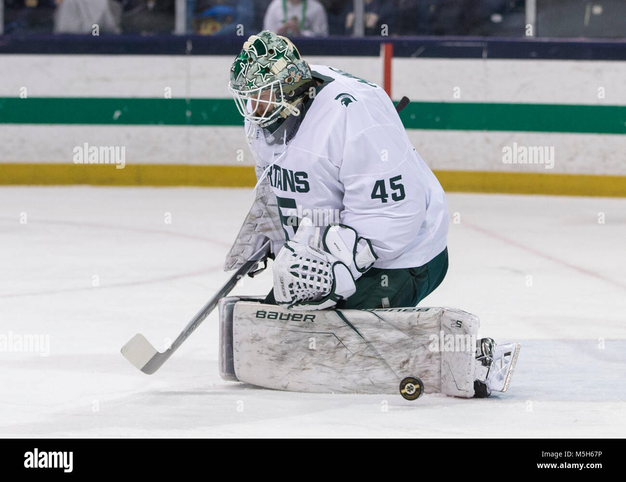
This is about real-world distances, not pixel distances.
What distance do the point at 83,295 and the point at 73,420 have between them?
3.19 m

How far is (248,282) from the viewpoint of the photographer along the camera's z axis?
8812 mm

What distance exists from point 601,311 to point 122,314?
1679 mm

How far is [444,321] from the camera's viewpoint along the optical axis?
16.9ft

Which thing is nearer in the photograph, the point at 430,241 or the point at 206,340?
the point at 430,241

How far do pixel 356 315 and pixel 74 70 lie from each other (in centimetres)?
997

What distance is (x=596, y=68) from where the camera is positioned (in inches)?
558

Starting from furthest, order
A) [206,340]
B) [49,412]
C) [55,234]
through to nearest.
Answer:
1. [55,234]
2. [206,340]
3. [49,412]

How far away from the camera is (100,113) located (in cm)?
1505

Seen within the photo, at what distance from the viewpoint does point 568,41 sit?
14.2 meters

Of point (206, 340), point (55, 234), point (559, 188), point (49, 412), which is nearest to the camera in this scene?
point (49, 412)

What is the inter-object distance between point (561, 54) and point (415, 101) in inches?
39.6

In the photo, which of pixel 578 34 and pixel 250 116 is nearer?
pixel 250 116

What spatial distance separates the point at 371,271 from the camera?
5.52 meters

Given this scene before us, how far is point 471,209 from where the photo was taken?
13227 mm

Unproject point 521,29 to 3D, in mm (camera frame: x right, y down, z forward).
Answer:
(1394, -1416, 14914)

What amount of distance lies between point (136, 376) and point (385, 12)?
379 inches

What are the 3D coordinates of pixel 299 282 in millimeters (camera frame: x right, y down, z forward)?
(-31, 96, 5160)

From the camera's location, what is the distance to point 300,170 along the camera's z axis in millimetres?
5383

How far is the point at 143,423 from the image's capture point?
15.8 ft

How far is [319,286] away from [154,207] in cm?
797

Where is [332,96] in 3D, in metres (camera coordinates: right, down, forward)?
(0.05, -0.35, 5.41)

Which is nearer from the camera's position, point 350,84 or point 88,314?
point 350,84
